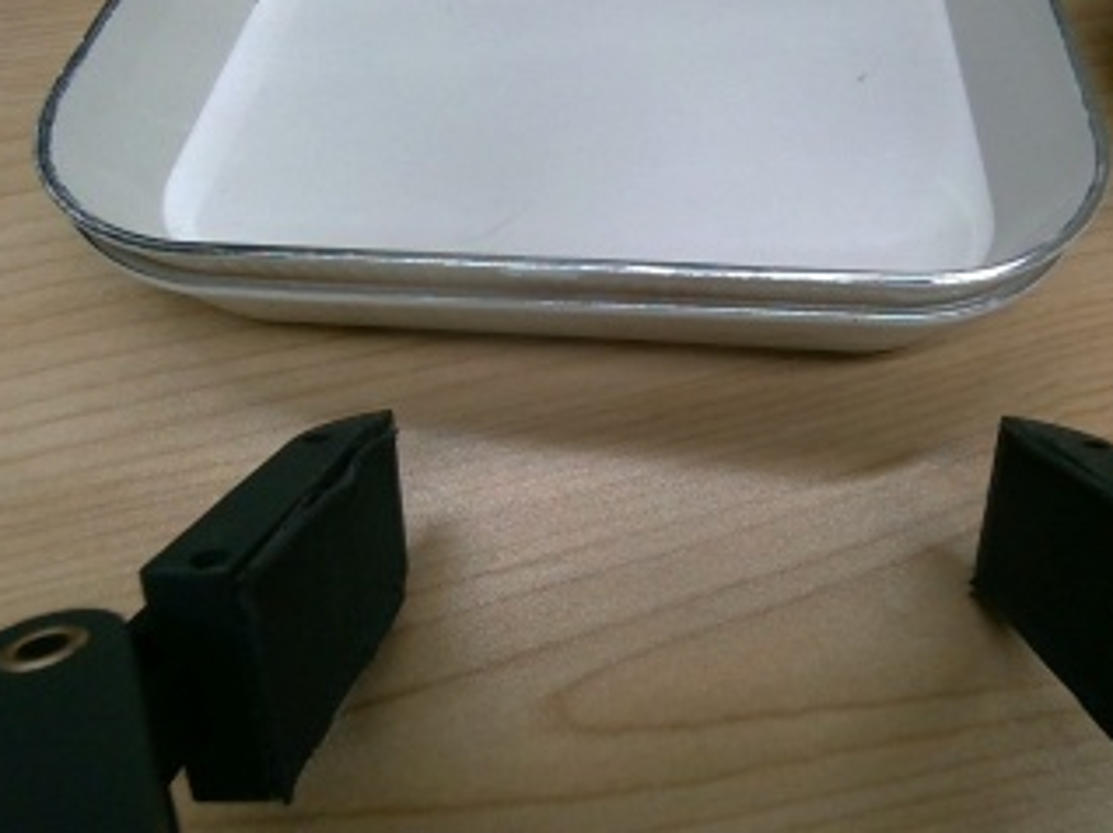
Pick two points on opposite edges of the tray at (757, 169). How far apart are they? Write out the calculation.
Real span ≈ 14.5 cm
Edges: (40, 171), (1104, 171)
Span in pixels = 1104 - 40 = 1064 px
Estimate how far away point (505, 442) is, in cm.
11.3
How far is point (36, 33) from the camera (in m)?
0.157
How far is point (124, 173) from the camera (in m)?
0.119
